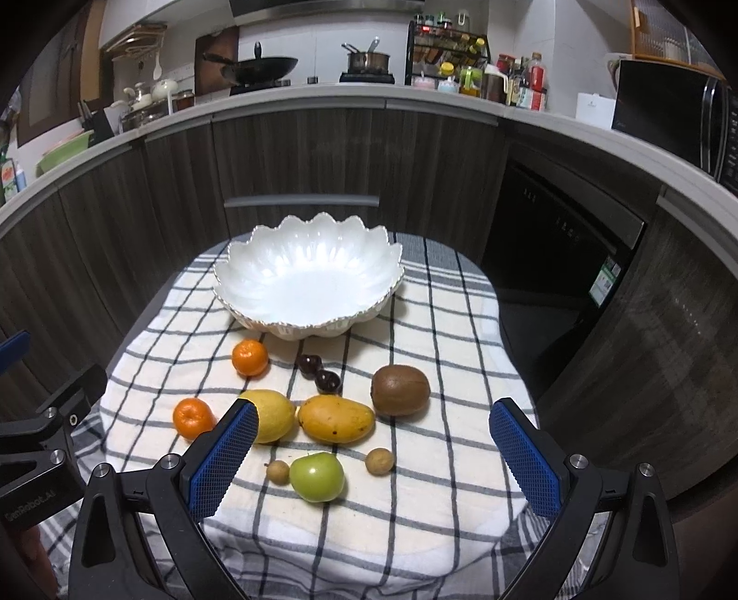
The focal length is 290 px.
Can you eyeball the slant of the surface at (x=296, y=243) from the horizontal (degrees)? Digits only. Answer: 45
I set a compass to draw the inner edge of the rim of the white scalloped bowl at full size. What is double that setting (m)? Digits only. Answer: 0.271
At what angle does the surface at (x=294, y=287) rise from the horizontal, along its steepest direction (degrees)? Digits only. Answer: 2
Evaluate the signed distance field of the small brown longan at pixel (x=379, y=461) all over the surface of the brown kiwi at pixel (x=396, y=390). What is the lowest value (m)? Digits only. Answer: 0.039
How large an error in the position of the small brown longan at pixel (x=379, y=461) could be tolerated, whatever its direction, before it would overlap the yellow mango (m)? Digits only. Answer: 0.019
